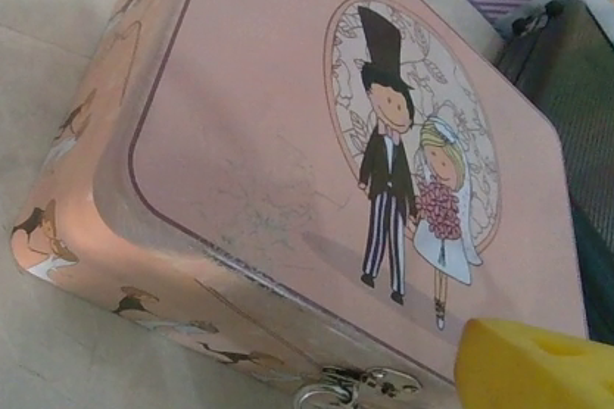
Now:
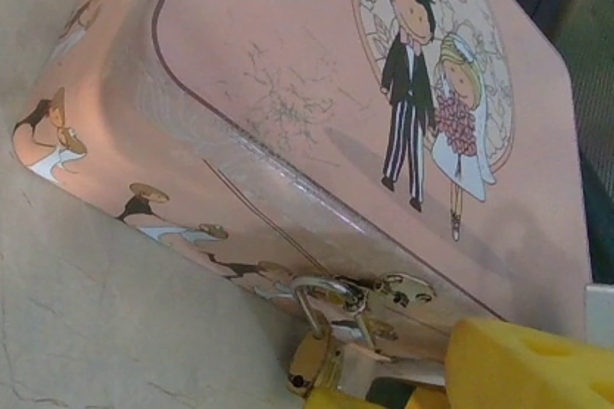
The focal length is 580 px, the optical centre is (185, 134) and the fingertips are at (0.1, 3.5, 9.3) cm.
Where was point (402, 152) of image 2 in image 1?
[382, 246]
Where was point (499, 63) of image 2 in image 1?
[483, 139]
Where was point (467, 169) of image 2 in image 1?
[451, 254]
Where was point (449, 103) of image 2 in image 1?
[431, 188]
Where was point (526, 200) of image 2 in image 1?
[515, 277]
